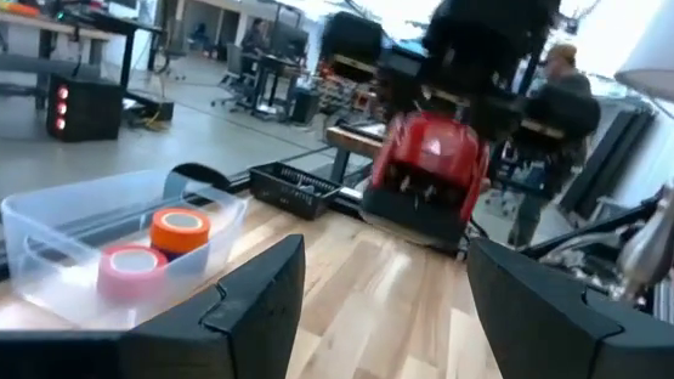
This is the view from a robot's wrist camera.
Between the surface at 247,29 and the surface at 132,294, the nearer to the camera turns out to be the surface at 132,294.
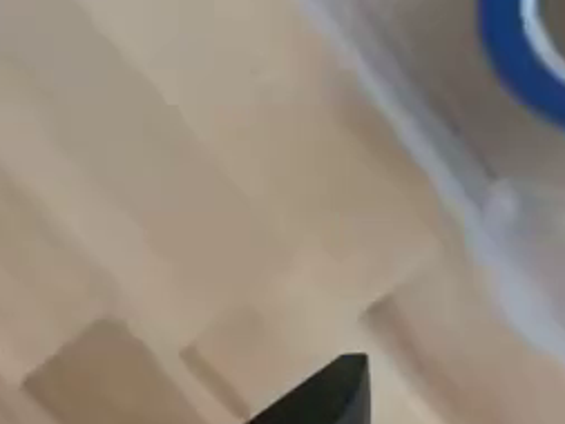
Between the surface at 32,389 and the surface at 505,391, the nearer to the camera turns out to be the surface at 505,391.
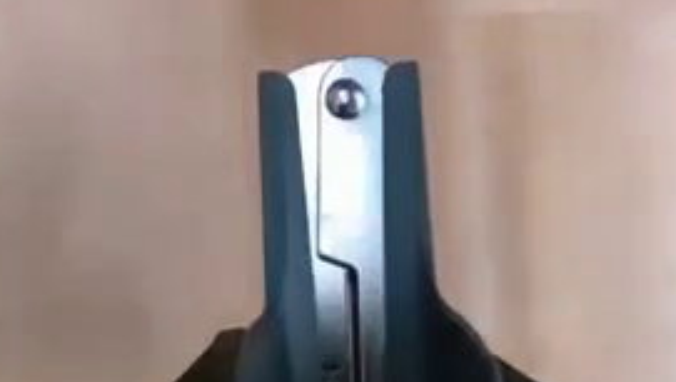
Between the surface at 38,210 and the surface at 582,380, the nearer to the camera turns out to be the surface at 38,210.
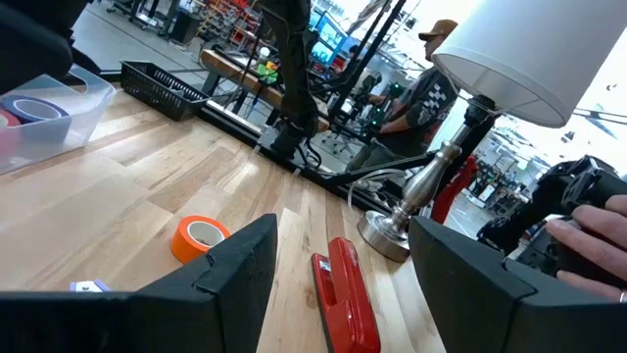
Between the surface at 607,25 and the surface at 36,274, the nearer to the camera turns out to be the surface at 36,274.
